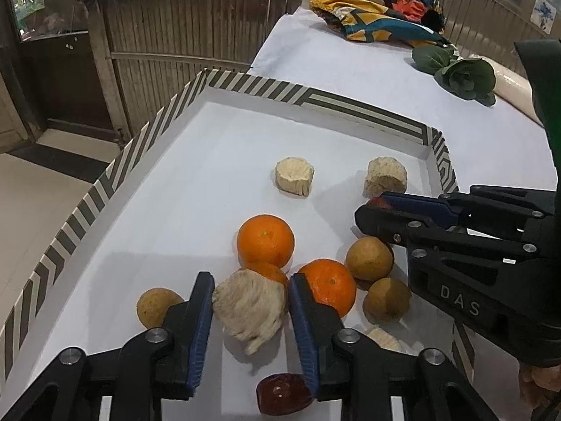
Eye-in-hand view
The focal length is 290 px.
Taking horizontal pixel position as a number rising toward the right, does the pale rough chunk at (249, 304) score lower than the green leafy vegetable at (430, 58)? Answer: Yes
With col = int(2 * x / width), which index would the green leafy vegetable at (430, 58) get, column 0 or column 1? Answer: Column 1
